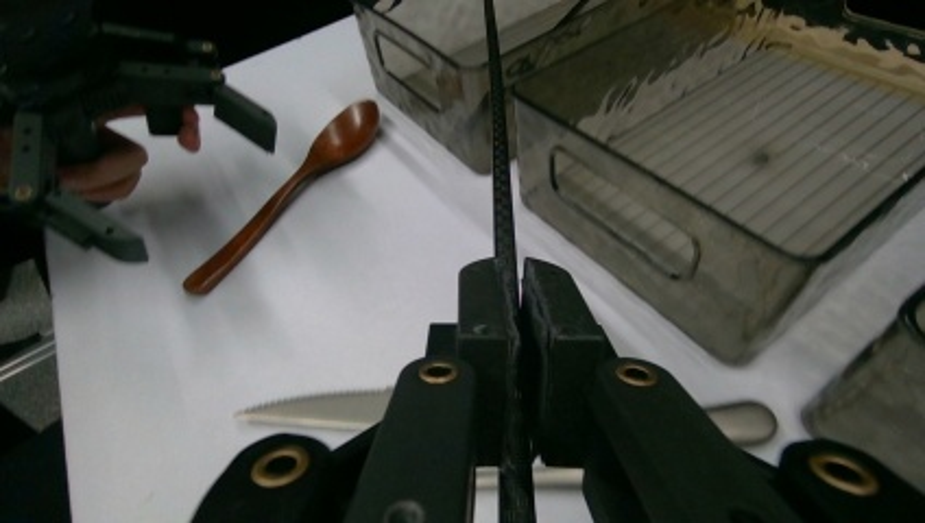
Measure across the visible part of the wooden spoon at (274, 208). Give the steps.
Real size ≈ 17.8 cm
Edge pixels: (189, 294), (376, 107)
Size in the image = √((376 − 189)² + (294 − 107)²) = 264 px
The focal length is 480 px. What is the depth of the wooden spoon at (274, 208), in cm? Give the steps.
Distance = focal length × real size / size in the image = 480 × 17.8 / 264 = 32.4 cm
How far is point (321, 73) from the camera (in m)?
0.430
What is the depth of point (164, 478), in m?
0.214
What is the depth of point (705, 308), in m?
0.196
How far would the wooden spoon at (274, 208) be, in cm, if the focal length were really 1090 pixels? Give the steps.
Distance = focal length × real size / size in the image = 1090 × 17.8 / 264 = 73.5 cm
